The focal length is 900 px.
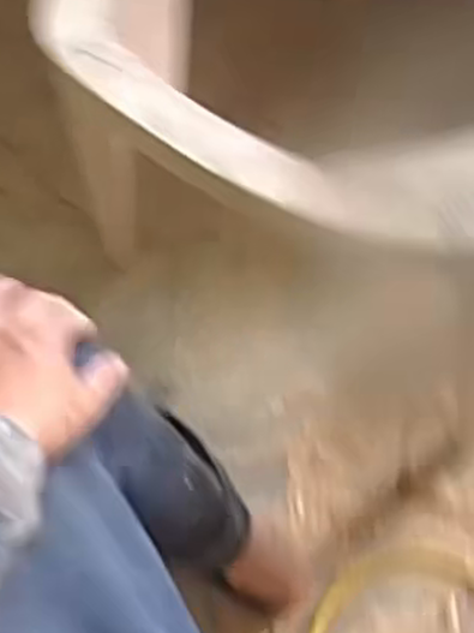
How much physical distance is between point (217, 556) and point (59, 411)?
31.8cm

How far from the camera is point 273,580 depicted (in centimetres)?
90.4

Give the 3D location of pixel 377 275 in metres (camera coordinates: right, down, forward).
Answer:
(0.164, -0.048, 1.038)

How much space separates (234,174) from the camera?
626mm

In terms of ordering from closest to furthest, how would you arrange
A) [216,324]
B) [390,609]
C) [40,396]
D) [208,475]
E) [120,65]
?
[40,396]
[120,65]
[208,475]
[390,609]
[216,324]

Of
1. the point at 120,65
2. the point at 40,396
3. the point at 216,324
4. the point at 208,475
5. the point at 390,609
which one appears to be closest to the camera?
the point at 40,396

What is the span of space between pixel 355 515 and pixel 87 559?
501 millimetres

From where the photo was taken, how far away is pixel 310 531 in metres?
0.979

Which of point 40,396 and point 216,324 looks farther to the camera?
point 216,324

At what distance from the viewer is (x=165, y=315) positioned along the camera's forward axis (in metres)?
1.085

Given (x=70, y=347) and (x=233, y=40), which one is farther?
(x=233, y=40)

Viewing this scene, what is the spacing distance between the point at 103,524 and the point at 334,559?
1.557 ft

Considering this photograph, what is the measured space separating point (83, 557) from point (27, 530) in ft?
0.241

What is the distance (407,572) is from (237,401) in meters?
0.264

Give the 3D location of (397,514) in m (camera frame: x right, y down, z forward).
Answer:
(0.174, 0.213, 0.980)

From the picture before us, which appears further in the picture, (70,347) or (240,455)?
(240,455)

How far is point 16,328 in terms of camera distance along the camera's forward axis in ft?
1.855

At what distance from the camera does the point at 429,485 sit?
986mm

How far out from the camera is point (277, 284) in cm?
106.9

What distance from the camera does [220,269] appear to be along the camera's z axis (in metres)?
1.074

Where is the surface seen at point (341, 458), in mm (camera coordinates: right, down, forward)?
(117, 156, 1009)

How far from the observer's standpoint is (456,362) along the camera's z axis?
1005mm

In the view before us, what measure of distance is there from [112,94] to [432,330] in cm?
51.8
